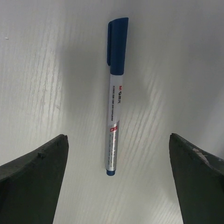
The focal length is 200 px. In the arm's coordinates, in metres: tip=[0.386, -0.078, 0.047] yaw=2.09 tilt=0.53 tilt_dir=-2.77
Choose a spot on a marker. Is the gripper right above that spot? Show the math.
Marker: pixel (115, 93)
Going straight down, the gripper lands at: (115, 122)
Offset right in the picture: about 0.000 m
Offset up in the picture: about 0.026 m
Picture right, in the arm's axes = (cos(yaw), sin(yaw)) = (cos(2.09), sin(2.09)) = (-0.496, 0.868)
Picture up, in the arm's axes = (-sin(yaw), cos(yaw)) = (-0.868, -0.496)
Move = offset right * picture right + offset up * picture up = 0.000 * (-0.496, 0.868) + 0.026 * (-0.868, -0.496) = (-0.023, -0.013) m
New position = tip + move = (0.386, -0.078) + (-0.023, -0.013) = (0.363, -0.091) m
Distance to move = sqrt((-0.023)^2 + (-0.013)^2) = 0.026 m
Lined up (within 0.02 m)? 0.026 >= 0.02, so no
